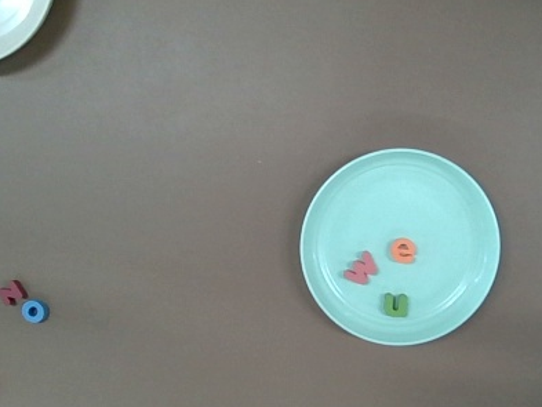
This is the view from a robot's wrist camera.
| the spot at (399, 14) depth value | 0.532 meters |
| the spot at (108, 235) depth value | 0.597 meters |
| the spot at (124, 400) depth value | 0.605 meters |
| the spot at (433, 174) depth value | 0.523 meters |
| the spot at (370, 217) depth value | 0.542 meters |
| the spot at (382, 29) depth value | 0.535 meters |
